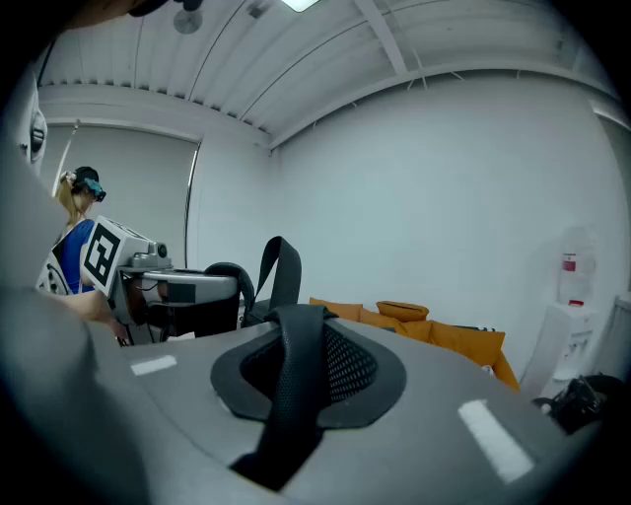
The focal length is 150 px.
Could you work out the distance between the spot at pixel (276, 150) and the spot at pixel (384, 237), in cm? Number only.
203.4
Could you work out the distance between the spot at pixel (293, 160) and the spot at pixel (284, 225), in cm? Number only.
89.6
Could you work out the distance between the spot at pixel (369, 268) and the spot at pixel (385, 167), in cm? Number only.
87.3
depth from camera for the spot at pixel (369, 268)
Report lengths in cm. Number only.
120.0
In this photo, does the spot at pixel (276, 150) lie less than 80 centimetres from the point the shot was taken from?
no
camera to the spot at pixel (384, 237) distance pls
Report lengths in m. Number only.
1.127
